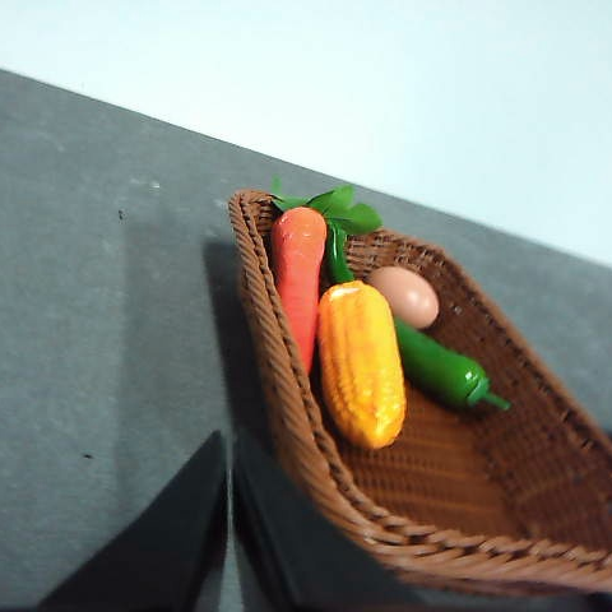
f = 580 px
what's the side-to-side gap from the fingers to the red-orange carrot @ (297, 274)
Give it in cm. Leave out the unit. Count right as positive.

+4.2

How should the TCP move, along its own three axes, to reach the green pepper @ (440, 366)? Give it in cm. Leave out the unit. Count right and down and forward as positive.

[+13.3, +9.4, +22.7]

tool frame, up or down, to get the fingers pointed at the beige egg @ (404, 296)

down

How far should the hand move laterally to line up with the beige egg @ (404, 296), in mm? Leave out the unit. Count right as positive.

+128

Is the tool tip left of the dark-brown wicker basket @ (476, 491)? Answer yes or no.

Yes.

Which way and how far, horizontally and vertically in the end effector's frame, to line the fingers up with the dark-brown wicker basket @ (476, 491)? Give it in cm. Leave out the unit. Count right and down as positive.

[+13.6, +14.0]

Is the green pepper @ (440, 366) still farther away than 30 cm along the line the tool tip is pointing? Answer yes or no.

No.

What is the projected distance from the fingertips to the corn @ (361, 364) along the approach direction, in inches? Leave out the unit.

6.7

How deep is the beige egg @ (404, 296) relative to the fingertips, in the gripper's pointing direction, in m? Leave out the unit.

0.299

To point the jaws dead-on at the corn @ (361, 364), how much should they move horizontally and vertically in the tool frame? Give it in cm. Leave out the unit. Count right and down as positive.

[+6.8, +6.5]

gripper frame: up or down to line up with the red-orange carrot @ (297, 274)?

down

